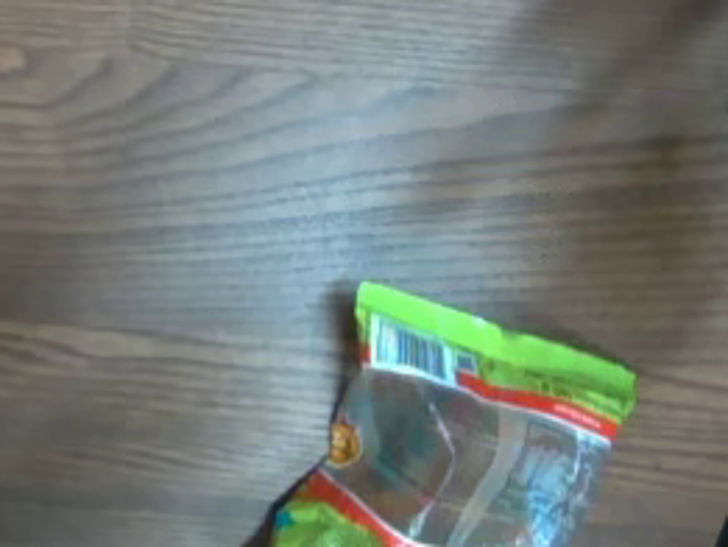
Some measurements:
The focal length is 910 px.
Can you measure point [389, 422] to point [495, 152]?
[A] 9.8 in
[B] 5.4 in
[C] 3.0 in
=> B
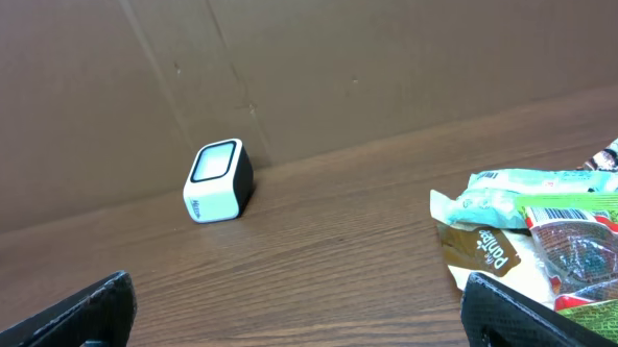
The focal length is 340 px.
Can you measure point [111, 234] to point [43, 137]?
[A] 22.8 in
[B] 49.1 in
[C] 10.6 in
[D] 105.5 in
=> C
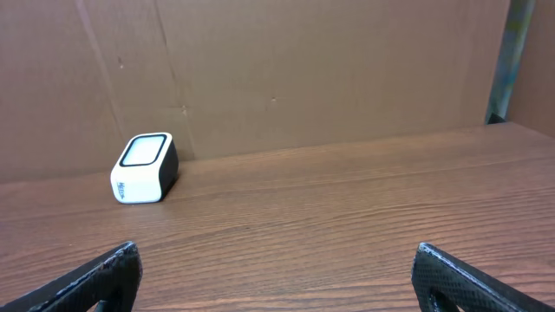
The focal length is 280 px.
Can you measure point [292, 152] to point [349, 211]?
[A] 19.2 in
[B] 9.3 in
=> B
